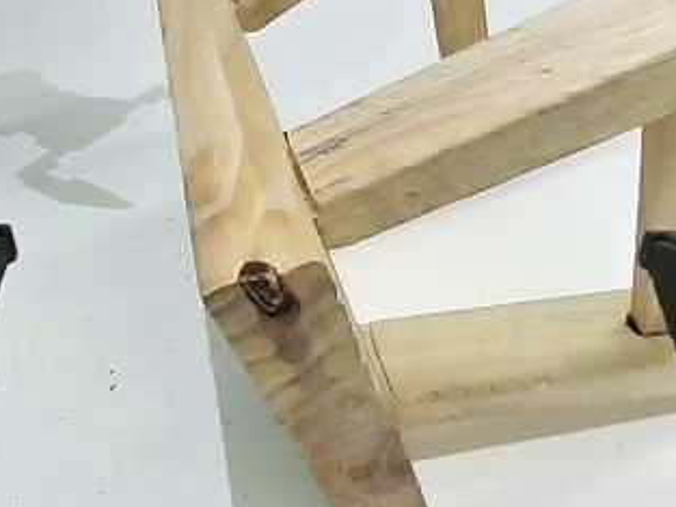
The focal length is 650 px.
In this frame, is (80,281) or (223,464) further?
(80,281)

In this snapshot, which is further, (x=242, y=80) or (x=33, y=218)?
(x=33, y=218)

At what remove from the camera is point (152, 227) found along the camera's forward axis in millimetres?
350

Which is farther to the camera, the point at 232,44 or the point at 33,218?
the point at 33,218

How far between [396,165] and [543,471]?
5.36 inches

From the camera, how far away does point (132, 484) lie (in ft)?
0.810

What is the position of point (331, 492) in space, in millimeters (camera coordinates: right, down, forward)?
(-2, 62, 176)

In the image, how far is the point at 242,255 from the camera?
125mm

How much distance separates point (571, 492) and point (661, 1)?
15.5 centimetres

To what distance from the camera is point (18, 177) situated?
0.405 m

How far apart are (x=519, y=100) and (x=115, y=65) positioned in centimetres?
43.5

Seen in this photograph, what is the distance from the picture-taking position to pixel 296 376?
0.141 metres

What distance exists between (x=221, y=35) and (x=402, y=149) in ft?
0.279

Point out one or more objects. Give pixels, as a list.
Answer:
- stool (510, 169)

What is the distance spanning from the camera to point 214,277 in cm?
12.3

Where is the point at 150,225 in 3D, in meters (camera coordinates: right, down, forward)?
(-0.102, -0.015, 0.352)

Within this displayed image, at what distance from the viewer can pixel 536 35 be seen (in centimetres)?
15.4

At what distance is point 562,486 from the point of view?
223 mm
